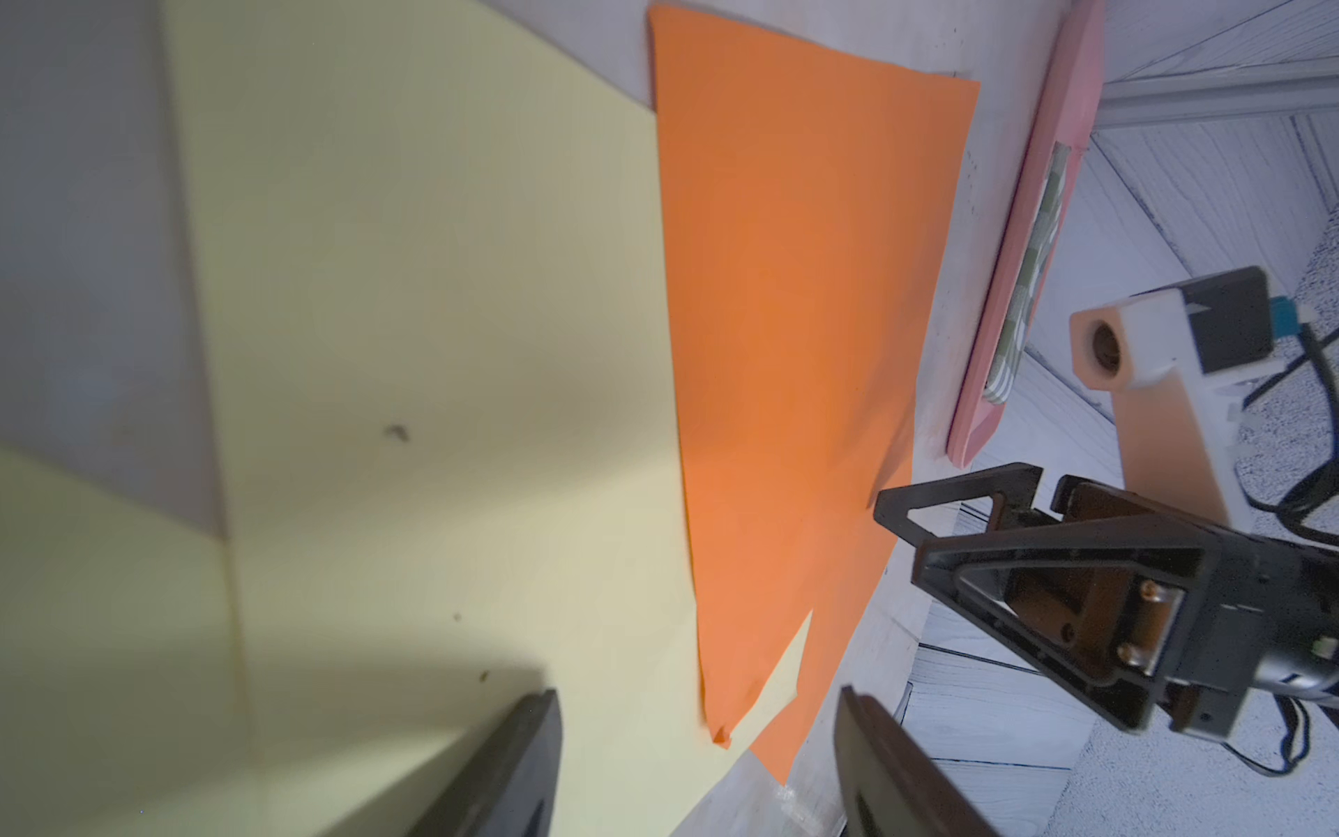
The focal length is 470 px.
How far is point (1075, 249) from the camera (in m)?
0.507
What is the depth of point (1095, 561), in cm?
14.4
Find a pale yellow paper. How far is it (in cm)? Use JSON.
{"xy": [425, 190], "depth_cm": 5.4}
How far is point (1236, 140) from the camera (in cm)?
42.4
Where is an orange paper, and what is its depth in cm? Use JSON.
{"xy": [811, 144], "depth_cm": 11.2}
